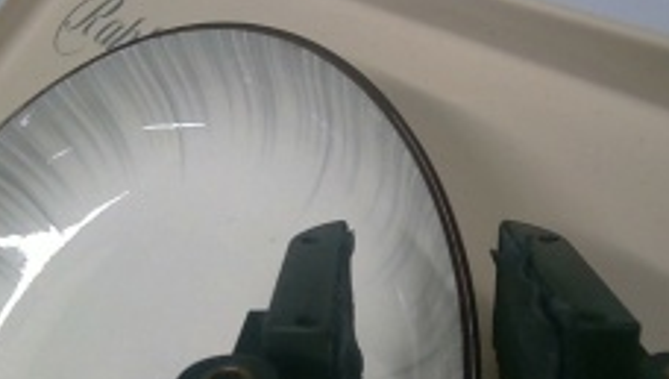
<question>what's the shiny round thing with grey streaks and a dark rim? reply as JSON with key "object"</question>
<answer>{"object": "plate"}</answer>
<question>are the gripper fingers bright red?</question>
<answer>no, dark green</answer>
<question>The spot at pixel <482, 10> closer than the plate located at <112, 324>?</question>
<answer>yes</answer>
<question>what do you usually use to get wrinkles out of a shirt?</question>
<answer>an iron</answer>
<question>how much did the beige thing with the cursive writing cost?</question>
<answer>Can't tell its price from a photo.</answer>
